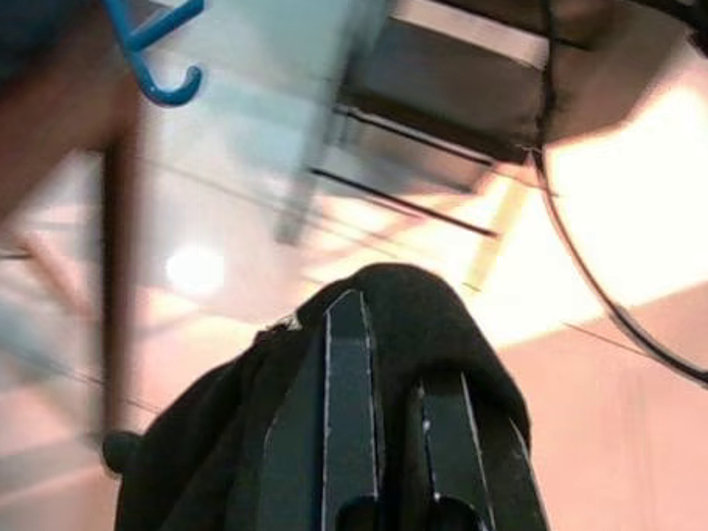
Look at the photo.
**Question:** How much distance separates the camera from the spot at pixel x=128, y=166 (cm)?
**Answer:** Looks like 48.0 cm.

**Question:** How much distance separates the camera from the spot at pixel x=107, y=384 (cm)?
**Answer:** Looks like 71.6 cm.

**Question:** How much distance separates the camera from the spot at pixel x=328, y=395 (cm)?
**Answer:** Looks like 7.7 cm.

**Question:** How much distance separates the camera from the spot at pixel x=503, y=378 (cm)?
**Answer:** Looks like 8.4 cm.

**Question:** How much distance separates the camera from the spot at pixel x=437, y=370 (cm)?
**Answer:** Looks like 8.3 cm.

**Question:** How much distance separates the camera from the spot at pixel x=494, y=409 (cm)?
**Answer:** Looks like 8.1 cm.

